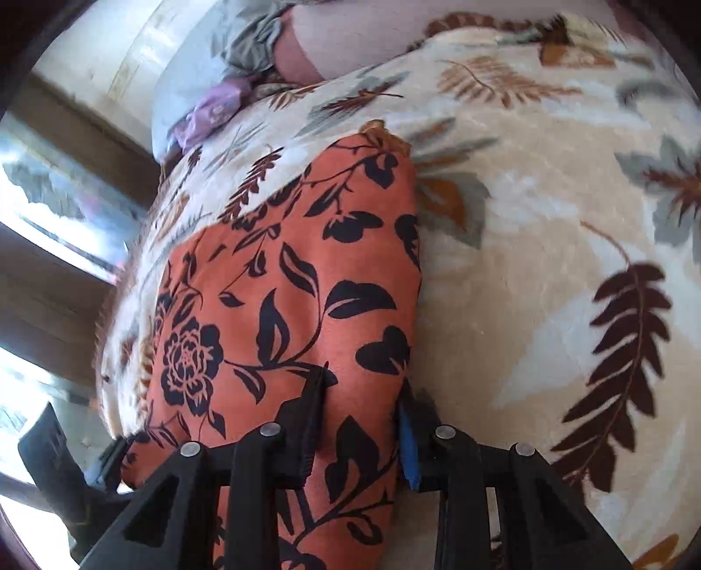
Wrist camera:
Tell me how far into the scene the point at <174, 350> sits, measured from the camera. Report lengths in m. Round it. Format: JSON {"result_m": 0.15}
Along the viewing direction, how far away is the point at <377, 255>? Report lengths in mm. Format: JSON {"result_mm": 106}
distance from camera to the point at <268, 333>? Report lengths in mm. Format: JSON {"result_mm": 116}
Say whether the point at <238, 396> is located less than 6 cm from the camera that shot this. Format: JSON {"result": false}
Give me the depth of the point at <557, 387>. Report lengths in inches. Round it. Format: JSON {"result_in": 4}
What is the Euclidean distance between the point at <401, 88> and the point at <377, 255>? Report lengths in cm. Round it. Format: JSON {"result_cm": 26}
